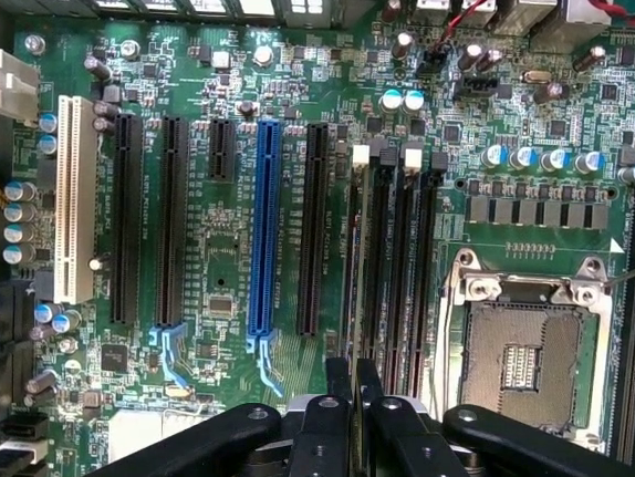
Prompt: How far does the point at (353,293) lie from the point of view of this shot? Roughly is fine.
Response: Around 19 centimetres.

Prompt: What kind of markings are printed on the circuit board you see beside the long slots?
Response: Small white lettering

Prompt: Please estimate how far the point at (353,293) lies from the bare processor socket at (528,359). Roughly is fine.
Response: Around 8 centimetres.

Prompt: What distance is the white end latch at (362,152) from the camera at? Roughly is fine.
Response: Around 17 centimetres.

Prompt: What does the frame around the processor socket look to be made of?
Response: Silvery metal

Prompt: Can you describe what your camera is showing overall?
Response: My camera looks down on a green computer motherboard packed with small components. There is a row of long expansion slots on the left and middle, a group of memory slots right of centre, and an empty processor socket in a metal frame on the right. My black gripper fingers reach in from the bottom edge, near the memory slots.

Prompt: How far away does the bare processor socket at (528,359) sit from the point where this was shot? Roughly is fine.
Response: Around 19 centimetres.

